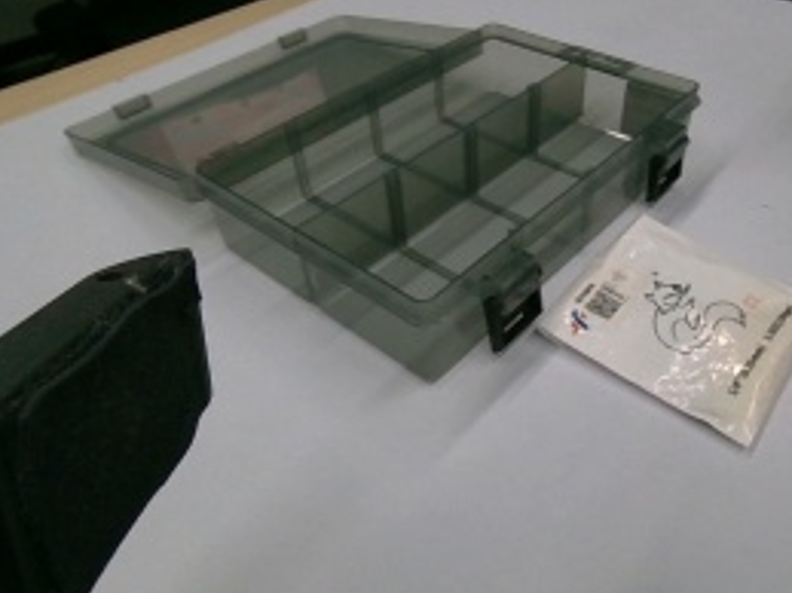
### How far is the white packet from where the picture was taken?
1) 38.8 cm
2) 24.8 cm
2

### how wide would u say the white packet is
1) 8.0 cm
2) 5.1 cm
1

